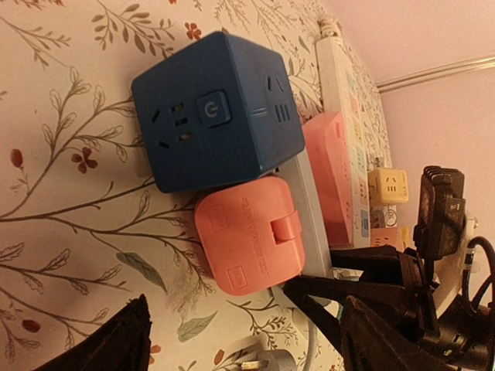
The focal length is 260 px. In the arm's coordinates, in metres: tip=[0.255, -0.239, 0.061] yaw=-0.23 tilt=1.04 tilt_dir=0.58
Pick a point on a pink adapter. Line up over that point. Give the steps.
Pink adapter: pixel (248, 224)
Spot straight below the gripper: (166, 293)
Offset right in the picture ≈ 0.031 m
Offset up in the picture ≈ 0.039 m
Picture right, in the arm's axes = (cos(yaw), sin(yaw)) = (cos(-0.23), sin(-0.23)) = (0.974, -0.228)
Picture up, in the arm's axes = (-sin(yaw), cos(yaw)) = (0.228, 0.974)
Move = offset right × picture right + offset up × picture up = 0.031 × (0.974, -0.228) + 0.039 × (0.228, 0.974) = (0.039, 0.031) m
New position = tip + move = (0.255, -0.239) + (0.039, 0.031) = (0.294, -0.208) m
Length of the move = √(0.039² + 0.031²) = 0.050 m
Lined up before moving (within 0.02 m)? 0.050 ≥ 0.02, so no
